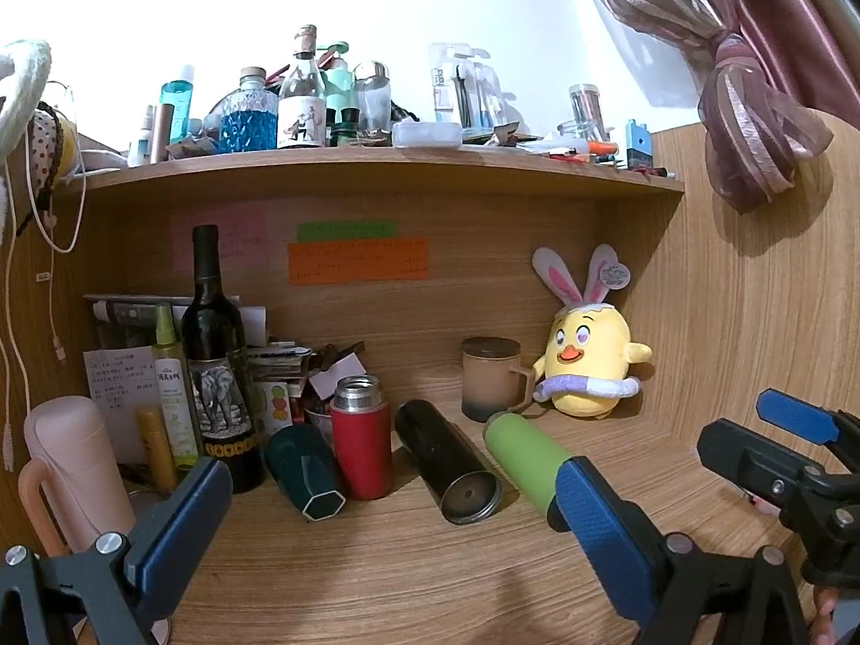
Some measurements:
Prompt: With the photo rotated by one half turn, is the yellow plush chick to the right or left of the wine bottle at <212, 326>? Format: JSON
Response: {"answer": "left"}

Prompt: From the camera's view, which side of the red flask faces away from the wine bottle at <212, 326>, left or right, so a sideways reach there won't hit the wine bottle at <212, 326>? Format: JSON
Response: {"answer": "right"}

Prompt: With view-space z negative in front of the camera, would the red flask or the mug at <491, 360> have a z of greater magnitude? Answer the red flask or the mug. Format: JSON
Response: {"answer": "the mug"}

Prompt: To touch the black tumbler, would the camera have to travel farther than the mug is from it? Format: JSON
Response: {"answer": "no"}

Prompt: If a portrait-mode effect kept the foreground crisp and blurred the background, which of the black tumbler or the yellow plush chick would end up blurrier? Format: JSON
Response: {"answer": "the yellow plush chick"}

Prompt: A person facing toward the camera: which side of the red flask is the yellow plush chick on for them, right or left? Format: JSON
Response: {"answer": "left"}

